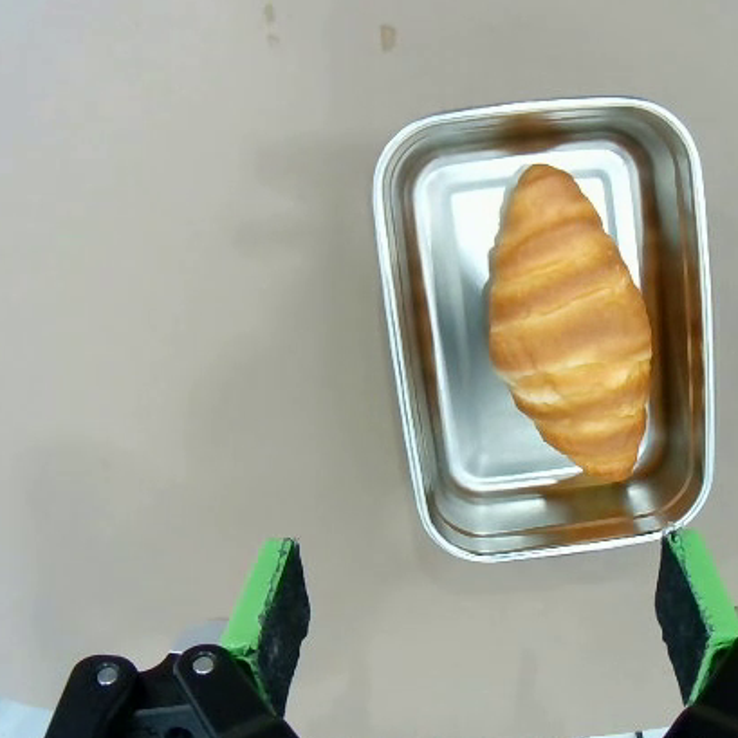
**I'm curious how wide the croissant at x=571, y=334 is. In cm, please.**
roughly 6.6 centimetres

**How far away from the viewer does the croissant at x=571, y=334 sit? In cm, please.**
roughly 25.8 centimetres

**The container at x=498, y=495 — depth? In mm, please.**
roughly 325 millimetres

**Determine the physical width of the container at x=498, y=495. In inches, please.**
roughly 5.0 inches

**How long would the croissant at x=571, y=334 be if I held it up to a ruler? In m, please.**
roughly 0.124 metres

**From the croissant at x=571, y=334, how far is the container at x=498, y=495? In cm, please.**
roughly 10.5 centimetres

